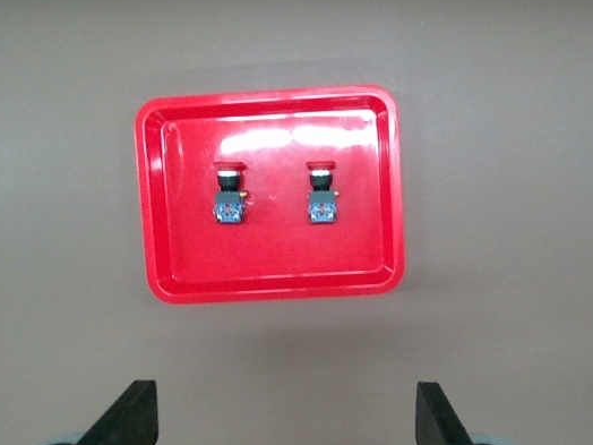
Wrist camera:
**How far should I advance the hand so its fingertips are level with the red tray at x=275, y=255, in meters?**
~0.425m

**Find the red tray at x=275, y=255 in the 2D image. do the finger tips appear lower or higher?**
lower

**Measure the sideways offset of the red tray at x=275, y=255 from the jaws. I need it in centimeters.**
4.4cm left

